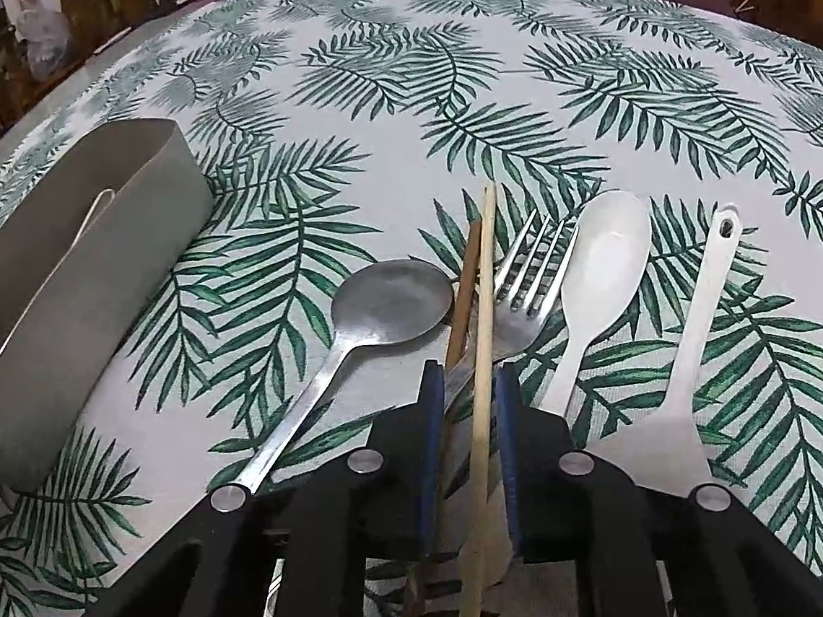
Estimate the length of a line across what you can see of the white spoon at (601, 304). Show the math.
True size ≈ 2.5 cm
Edge pixels: (561, 294), (625, 311)
Size in pixels = sqrt((625 - 561)^2 + (311 - 294)^2) = 66 px
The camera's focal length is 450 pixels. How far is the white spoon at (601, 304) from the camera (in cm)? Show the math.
Distance from the camera = focal length * true size / size in pixels = 450 * 2.5 / 66 = 17.0 cm
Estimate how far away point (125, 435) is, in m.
0.136
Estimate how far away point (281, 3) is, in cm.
52.5
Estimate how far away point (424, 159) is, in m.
0.236
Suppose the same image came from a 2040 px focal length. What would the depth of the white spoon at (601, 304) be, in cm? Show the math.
Distance from the camera = focal length * true size / size in pixels = 2040 * 2.5 / 66 = 77.3 cm
